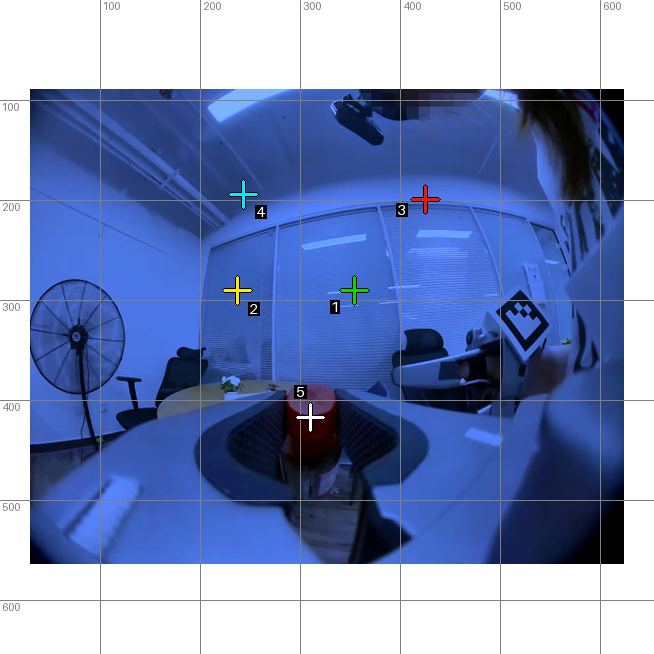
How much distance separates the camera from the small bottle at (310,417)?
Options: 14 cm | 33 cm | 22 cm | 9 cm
9 cm

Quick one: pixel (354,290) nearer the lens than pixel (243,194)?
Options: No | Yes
Yes

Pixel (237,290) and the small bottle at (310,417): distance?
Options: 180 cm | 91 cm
180 cm

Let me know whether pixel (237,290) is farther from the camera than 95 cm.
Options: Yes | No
Yes

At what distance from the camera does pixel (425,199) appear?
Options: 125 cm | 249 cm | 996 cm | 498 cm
125 cm

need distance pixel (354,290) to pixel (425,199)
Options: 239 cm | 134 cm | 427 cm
134 cm

